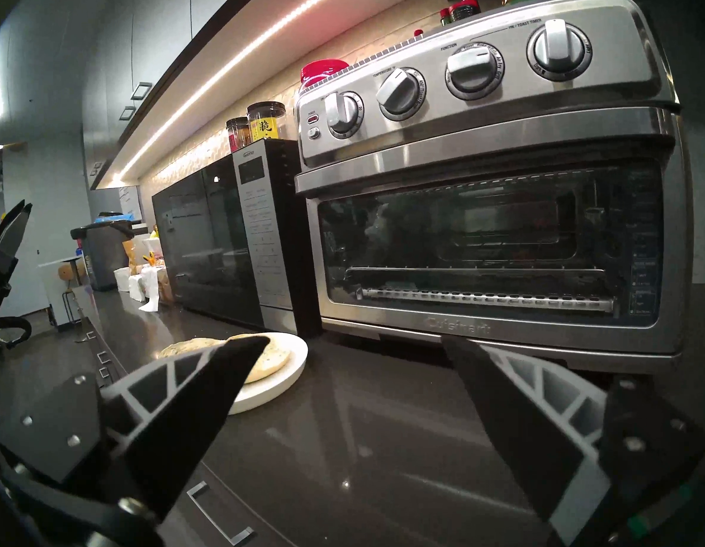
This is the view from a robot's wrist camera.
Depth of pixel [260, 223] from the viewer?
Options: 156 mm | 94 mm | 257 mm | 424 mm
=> 424 mm
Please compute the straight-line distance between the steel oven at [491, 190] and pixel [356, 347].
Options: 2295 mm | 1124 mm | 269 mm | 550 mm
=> 269 mm
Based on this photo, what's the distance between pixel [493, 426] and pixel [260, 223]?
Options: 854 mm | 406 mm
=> 406 mm
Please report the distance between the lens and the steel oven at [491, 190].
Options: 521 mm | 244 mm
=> 244 mm
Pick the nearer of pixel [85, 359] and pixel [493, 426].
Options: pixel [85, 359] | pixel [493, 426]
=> pixel [493, 426]
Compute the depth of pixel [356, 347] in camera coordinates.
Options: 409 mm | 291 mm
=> 409 mm
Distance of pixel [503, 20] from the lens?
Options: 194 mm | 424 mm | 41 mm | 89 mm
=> 194 mm
